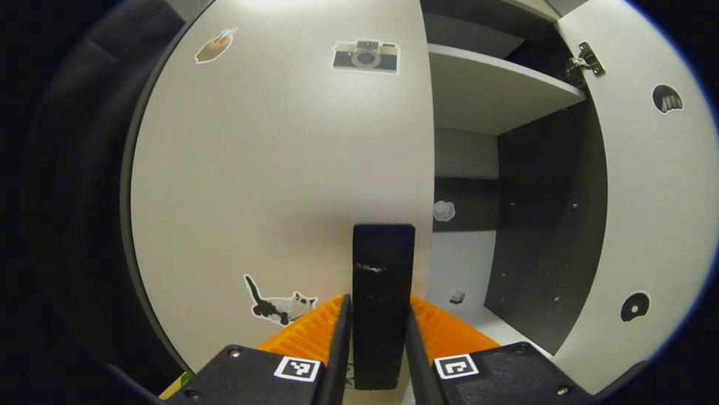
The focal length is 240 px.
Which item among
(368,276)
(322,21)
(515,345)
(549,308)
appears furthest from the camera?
(549,308)

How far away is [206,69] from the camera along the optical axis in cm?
13.3

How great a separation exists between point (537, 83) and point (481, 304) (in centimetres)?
52.2

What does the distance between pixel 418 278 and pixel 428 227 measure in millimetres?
37

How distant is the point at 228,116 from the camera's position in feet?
0.442

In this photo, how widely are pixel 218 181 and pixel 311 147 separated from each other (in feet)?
0.221

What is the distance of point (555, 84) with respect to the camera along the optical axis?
0.174 meters

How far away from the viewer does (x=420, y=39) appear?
0.136 meters

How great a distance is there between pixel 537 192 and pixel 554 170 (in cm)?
5.8

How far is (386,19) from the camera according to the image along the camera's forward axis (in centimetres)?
13.6

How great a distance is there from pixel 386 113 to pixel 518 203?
14.32 inches

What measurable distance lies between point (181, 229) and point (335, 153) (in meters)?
0.129

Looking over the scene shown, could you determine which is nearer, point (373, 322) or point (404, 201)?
point (373, 322)

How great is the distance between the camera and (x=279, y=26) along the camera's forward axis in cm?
13.5

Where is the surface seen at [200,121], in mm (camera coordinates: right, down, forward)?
(-116, -66, 134)

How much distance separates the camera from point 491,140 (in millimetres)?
422

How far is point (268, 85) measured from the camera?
135 millimetres

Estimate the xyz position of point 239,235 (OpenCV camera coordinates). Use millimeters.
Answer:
(-78, 25, 137)

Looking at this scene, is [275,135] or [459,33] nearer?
[275,135]

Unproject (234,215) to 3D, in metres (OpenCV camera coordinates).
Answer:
(-0.080, 0.010, 0.137)

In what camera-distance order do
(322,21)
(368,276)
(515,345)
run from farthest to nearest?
(322,21) > (368,276) > (515,345)

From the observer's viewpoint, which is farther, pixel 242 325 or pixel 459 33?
pixel 459 33

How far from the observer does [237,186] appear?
136 millimetres
